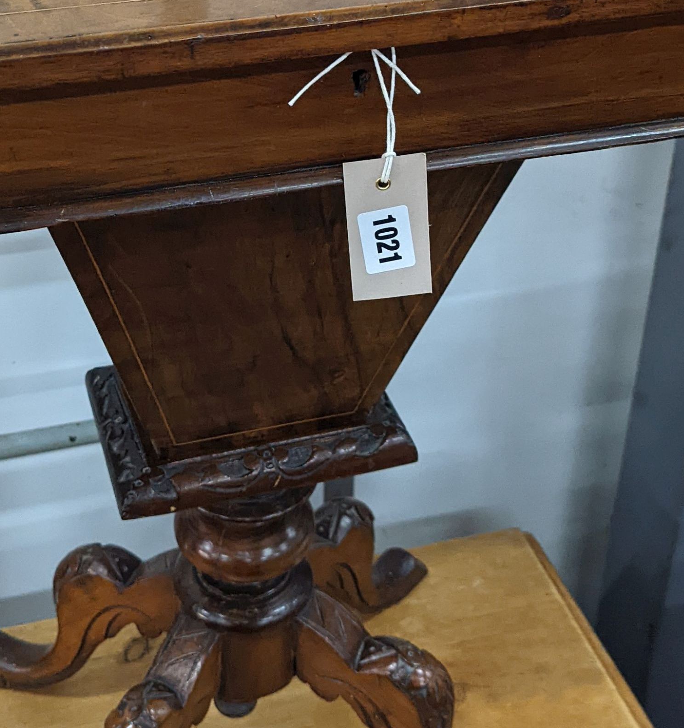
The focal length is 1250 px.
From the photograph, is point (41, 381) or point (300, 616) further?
point (41, 381)

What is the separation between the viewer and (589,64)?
0.71 m

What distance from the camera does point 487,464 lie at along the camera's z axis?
5.47 ft

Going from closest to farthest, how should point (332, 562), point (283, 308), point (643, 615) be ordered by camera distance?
1. point (283, 308)
2. point (332, 562)
3. point (643, 615)

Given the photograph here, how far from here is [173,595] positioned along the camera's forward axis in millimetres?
1117

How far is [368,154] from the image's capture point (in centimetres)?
71

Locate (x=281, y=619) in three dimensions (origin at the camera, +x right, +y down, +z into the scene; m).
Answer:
(-0.05, 0.21, 1.03)

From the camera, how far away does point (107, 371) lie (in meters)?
1.01

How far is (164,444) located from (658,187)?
0.82 meters

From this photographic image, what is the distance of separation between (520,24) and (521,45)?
0.04 metres

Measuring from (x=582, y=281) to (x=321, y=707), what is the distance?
0.61 meters

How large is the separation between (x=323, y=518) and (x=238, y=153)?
660mm

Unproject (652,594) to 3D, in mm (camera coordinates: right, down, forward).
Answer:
(373, 278, 1525)

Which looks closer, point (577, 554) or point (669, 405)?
point (669, 405)

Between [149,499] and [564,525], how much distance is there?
1.02 m

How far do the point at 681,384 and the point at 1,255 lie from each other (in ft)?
2.43

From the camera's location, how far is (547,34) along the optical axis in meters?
0.69

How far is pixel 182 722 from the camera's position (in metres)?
1.00

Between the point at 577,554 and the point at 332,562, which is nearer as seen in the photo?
the point at 332,562

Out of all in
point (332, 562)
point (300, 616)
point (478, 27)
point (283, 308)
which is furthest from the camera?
point (332, 562)

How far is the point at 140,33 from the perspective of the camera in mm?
598

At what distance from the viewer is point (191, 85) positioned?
25.3 inches

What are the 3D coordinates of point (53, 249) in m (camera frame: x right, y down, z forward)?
(-0.30, -0.12, 1.28)
